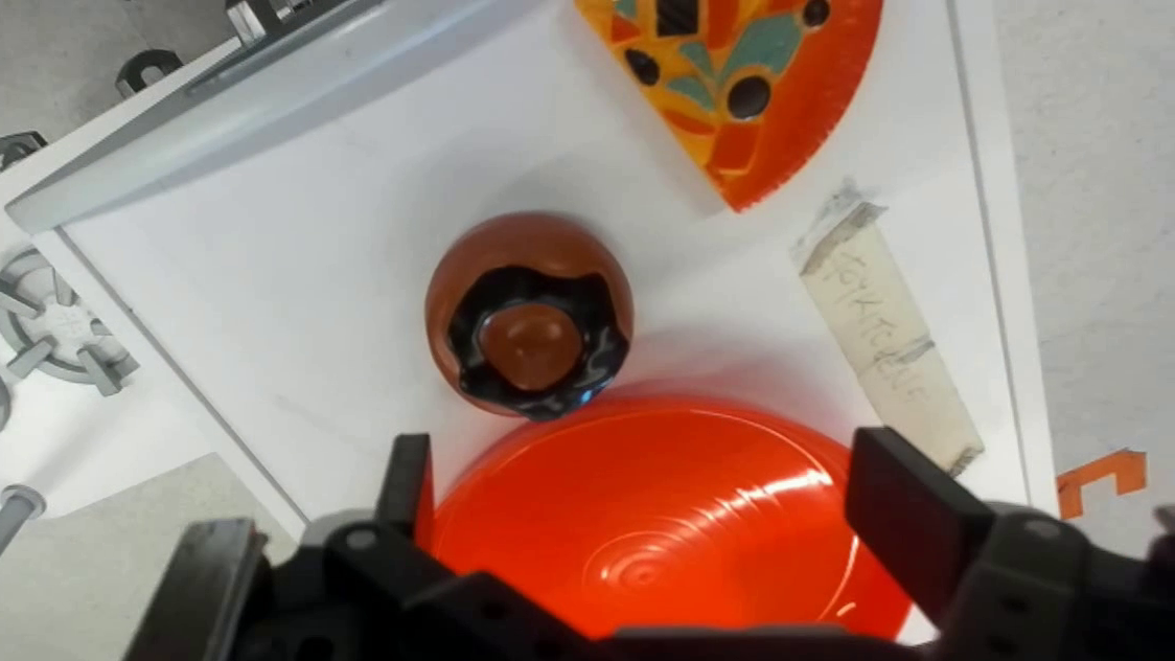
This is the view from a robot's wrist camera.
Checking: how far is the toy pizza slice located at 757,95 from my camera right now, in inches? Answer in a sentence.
The z-distance from the camera to the toy pizza slice located at 757,95 is 7.3 inches.
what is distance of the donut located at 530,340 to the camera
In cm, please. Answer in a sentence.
Measured from the camera, the donut located at 530,340 is 20.5 centimeters away.
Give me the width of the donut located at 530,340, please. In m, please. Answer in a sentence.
A gripper closing on the donut located at 530,340 needs an opening of about 0.058 meters.
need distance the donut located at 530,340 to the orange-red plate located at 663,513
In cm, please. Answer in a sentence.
The distance separating the donut located at 530,340 and the orange-red plate located at 663,513 is roughly 10.7 centimeters.
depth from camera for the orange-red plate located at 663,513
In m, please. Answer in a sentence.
Along the camera's viewing axis, the orange-red plate located at 663,513 is 0.278 meters out.
